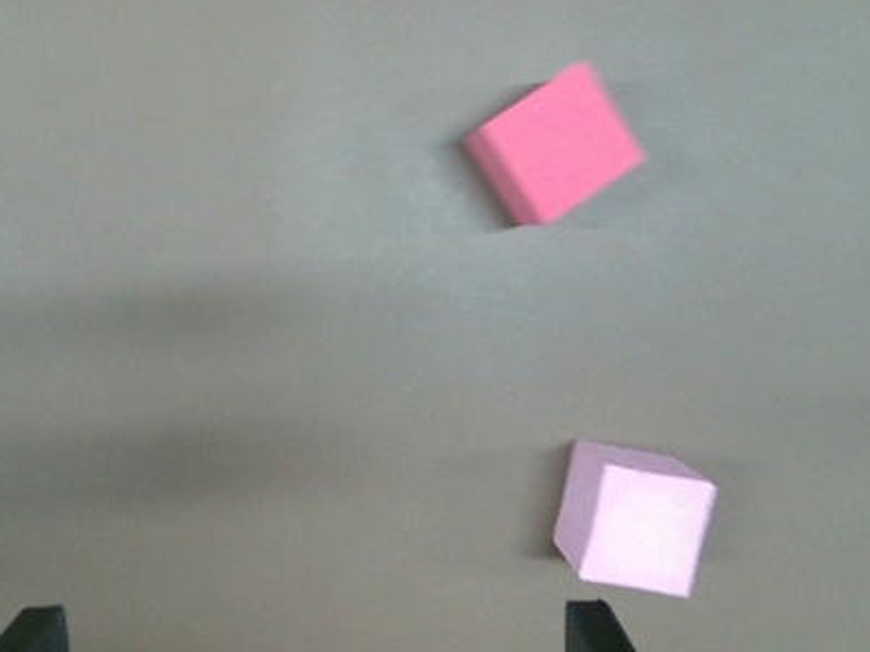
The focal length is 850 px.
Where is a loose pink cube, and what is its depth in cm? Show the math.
Pixel: (635, 520)
Edge pixels: (558, 505), (706, 534)
Size in pixels = sqrt((706 - 558)^2 + (534 - 505)^2) = 151 px
Real size ≈ 8.0 cm
Distance from the camera = focal length * real size / size in pixels = 850 * 8.0 / 151 = 45.0 cm
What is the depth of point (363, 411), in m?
0.485
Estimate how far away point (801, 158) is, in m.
0.481
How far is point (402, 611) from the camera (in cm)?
49.7
